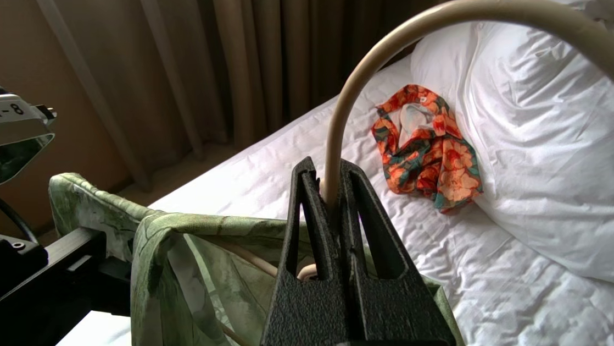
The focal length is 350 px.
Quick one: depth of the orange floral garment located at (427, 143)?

941 millimetres

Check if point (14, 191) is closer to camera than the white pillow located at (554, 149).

No

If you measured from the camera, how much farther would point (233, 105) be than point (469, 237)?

926 millimetres

